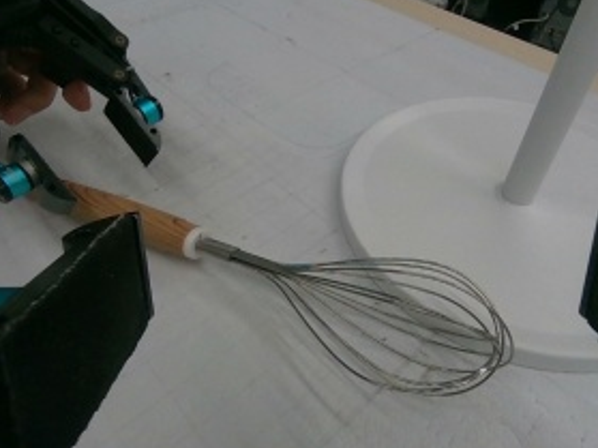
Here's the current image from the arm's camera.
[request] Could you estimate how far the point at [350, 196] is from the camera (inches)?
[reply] From where the picture was taken, the point at [350, 196] is about 10.4 in away.
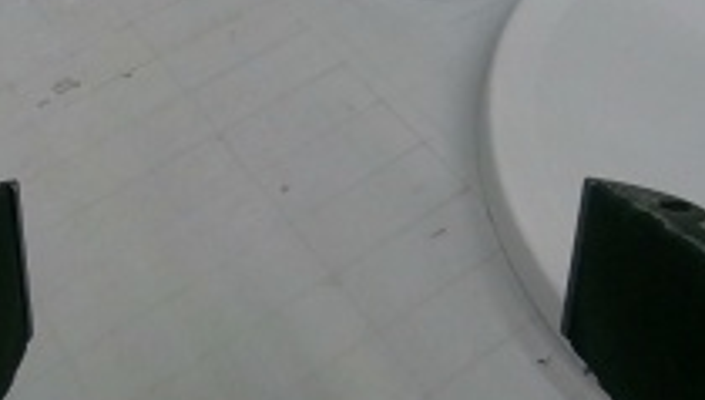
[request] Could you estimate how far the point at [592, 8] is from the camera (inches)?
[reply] From where the picture was taken, the point at [592, 8] is about 9.3 in away.
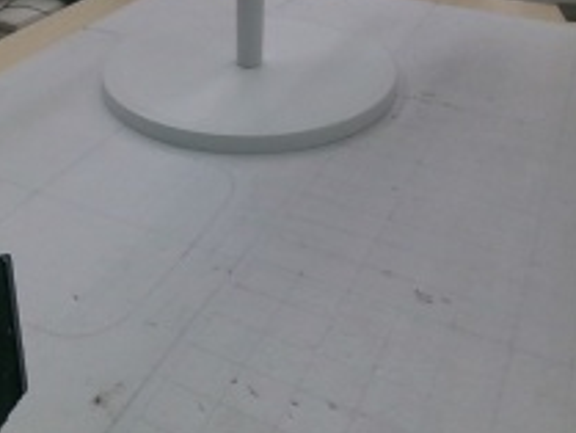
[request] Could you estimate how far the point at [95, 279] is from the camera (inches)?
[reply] From where the picture was taken, the point at [95, 279] is about 10.8 in away.
